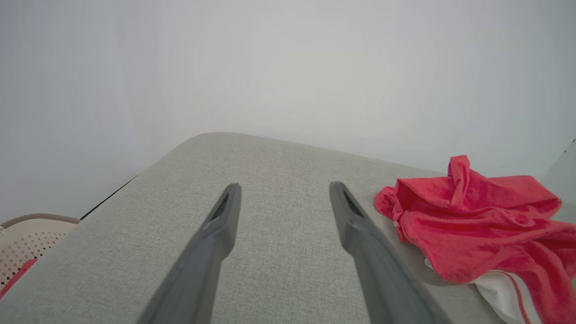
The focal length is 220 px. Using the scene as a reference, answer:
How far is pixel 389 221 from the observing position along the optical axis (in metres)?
0.31

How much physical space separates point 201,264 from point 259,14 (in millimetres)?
591

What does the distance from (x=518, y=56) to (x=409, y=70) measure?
270 millimetres

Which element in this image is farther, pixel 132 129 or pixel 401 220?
pixel 132 129

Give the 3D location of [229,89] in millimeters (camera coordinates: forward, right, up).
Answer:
(623, -162, 188)

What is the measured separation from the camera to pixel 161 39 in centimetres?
57.9

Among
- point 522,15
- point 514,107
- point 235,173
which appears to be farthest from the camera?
point 514,107

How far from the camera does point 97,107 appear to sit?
0.62 meters

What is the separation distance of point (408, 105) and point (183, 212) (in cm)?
59.9

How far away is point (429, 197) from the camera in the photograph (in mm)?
258

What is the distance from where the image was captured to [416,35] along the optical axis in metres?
0.52

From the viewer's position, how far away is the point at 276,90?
1.996 ft

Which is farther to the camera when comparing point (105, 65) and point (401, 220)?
point (105, 65)

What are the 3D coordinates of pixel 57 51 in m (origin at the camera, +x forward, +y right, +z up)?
(0.480, -0.535, 0.243)

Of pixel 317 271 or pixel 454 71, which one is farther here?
pixel 454 71

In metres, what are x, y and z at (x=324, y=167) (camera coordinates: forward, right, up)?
(0.416, 0.070, -0.022)

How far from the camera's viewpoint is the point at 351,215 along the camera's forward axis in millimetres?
78

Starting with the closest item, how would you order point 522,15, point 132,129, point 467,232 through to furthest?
point 467,232
point 522,15
point 132,129

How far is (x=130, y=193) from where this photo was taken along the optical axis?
31.3cm

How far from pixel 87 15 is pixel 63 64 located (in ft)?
0.46

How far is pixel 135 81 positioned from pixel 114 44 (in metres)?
0.11

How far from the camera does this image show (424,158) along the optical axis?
2.192 feet

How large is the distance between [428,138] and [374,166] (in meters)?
0.32
